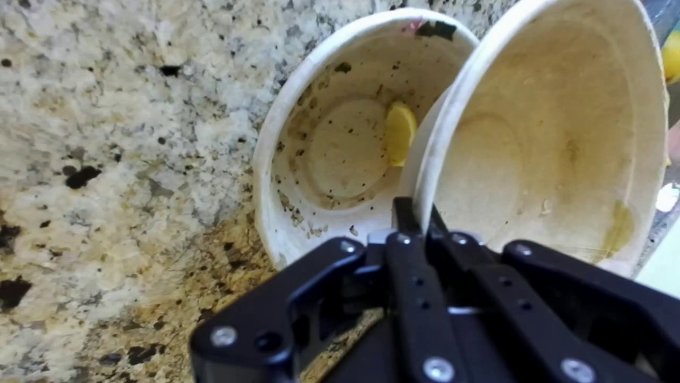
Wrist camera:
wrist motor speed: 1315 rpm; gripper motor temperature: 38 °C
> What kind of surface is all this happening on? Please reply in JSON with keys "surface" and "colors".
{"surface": "speckled stone-like countertop", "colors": ["cream", "grey", "brown", "black"]}
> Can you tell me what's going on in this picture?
A black gripper is holding a pale, stained bowl by its rim, tipped over a second pale bowl. The lower bowl has dark specks and a yellow piece that looks like a lemon wedge inside. Both are above a speckled stone-like surface.
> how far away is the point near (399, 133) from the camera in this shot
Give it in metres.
Around 0.310 metres
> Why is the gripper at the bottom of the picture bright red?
The gripper isn't red; it's black with silver-coloured screws.
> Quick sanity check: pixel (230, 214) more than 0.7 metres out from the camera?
No
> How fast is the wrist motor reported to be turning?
The wrist motor is reported to be turning at 1315 rpm.
